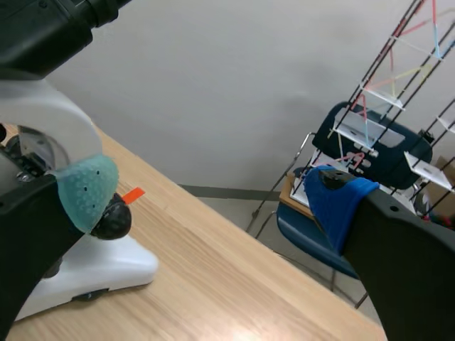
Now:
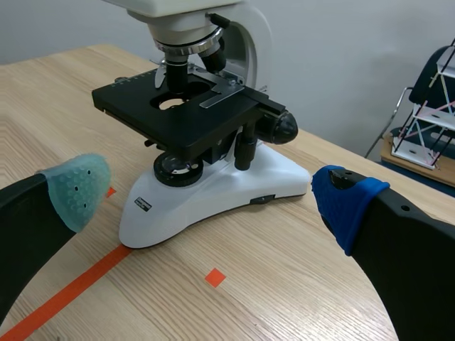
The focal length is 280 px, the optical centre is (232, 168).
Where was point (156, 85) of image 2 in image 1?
out of view
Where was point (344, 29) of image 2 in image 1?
[260, 67]
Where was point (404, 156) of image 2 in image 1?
[302, 201]
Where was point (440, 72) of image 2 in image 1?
[335, 128]
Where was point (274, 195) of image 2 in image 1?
[107, 289]
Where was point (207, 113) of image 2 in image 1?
out of view
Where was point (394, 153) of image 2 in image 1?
[292, 195]
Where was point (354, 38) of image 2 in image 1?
[269, 76]
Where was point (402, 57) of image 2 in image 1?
[311, 102]
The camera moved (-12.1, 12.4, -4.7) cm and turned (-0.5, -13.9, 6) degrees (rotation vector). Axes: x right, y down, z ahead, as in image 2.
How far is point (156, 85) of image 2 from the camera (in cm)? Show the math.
In image 1: out of view, so can't triangulate
Estimated depth: about 30.8 cm
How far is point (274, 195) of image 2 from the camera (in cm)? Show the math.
In image 1: (107, 289)
Lens distortion: small
Corrected for the turn = (107, 289) rotated by (0.5, 13.9, -6) degrees = (194, 286)
Parallax in y = 286 - 195 = 91 px
Pixels from centre = 286 - 168 = 118 px
Depth = (focal length * move down - pixels from centre * move ahead) / parallax = (280 * 12.4 - 118 * (-4.7)) / 91 = (3472 - (-554.6)) / 91 = 4026.6 / 91 = 44.2 cm
